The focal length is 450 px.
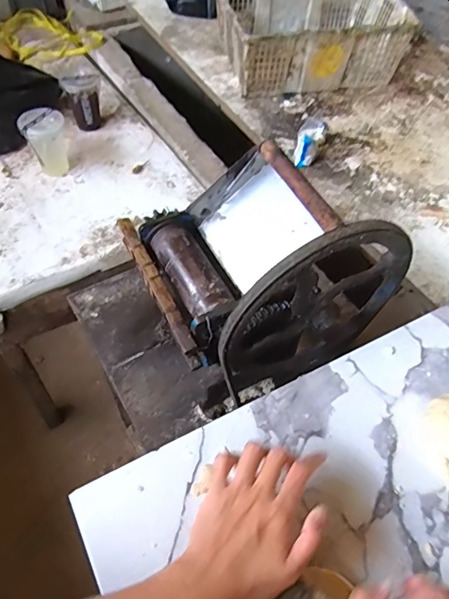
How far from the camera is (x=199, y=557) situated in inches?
12.77

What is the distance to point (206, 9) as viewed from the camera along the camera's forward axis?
140.2 centimetres

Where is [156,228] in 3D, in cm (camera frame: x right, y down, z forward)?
(-8.9, -9.3, 60.0)

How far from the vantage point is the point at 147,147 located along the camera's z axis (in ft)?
3.675

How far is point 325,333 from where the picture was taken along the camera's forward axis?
2.093ft

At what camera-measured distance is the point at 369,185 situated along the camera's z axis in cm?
101.9

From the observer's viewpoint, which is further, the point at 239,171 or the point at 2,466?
the point at 2,466

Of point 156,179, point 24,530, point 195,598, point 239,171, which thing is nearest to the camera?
point 195,598

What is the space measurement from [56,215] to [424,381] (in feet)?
2.611

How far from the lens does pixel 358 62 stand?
1.188 meters

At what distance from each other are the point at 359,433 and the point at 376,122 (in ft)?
3.161

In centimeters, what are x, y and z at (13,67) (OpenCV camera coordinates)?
(-50.3, -55.2, 110.2)

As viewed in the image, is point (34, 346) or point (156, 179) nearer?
point (156, 179)

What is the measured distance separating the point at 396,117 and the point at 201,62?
22.09 inches

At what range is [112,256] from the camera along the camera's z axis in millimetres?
921

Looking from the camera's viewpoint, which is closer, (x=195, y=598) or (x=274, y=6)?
(x=195, y=598)

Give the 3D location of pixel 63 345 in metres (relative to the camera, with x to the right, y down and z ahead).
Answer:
(-0.521, 0.149, 1.465)

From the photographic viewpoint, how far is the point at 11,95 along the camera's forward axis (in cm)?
107.7

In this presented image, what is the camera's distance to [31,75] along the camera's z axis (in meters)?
1.124

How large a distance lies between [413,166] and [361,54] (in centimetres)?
34.8

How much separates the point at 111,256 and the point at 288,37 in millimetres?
675

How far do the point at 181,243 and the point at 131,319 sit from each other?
0.263 m

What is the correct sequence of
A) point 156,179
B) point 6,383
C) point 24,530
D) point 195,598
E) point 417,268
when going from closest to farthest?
point 195,598 < point 417,268 < point 156,179 < point 24,530 < point 6,383
